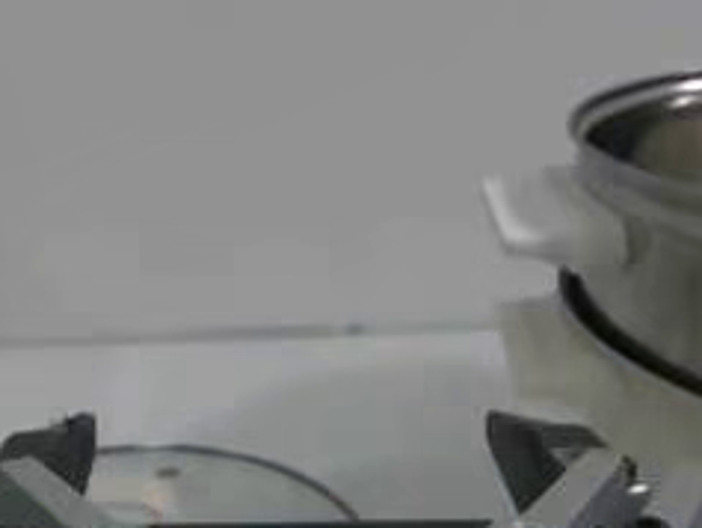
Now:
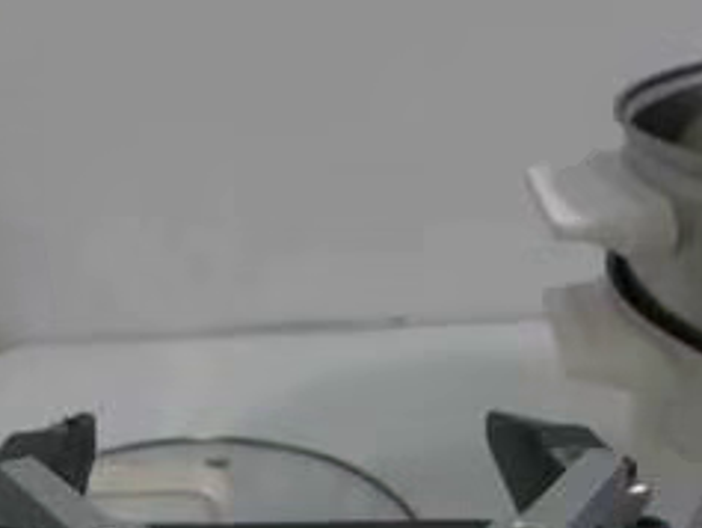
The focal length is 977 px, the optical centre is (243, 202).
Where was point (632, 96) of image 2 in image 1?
[586, 110]
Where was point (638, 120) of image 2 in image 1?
[591, 135]
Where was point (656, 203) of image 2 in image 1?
[607, 221]
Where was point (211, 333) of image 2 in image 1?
[168, 338]
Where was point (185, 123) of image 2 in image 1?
[144, 125]
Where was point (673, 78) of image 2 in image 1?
[628, 93]
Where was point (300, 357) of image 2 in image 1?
[257, 363]
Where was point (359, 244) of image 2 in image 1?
[318, 251]
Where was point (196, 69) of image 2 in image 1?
[157, 72]
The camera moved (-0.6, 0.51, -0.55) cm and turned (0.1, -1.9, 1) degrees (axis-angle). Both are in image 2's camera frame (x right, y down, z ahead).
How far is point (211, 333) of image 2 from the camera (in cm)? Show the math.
Match in image 1: (168, 338)
Lens distortion: small
Without the rotation = (168, 338) rotated by (-0.1, 1.9, -1) degrees = (203, 340)
Parallax in x = 203 - 211 = -8 px, too small to triangulate
Depth by eye: about 77.2 cm
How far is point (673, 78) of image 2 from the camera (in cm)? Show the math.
Match in image 1: (628, 93)
Lens distortion: small
Without the rotation = (628, 93) rotated by (-0.1, 1.9, -1) degrees = (664, 86)
Parallax in x = 664 - 673 = -9 px, too small to triangulate
Depth by eye: about 47.1 cm
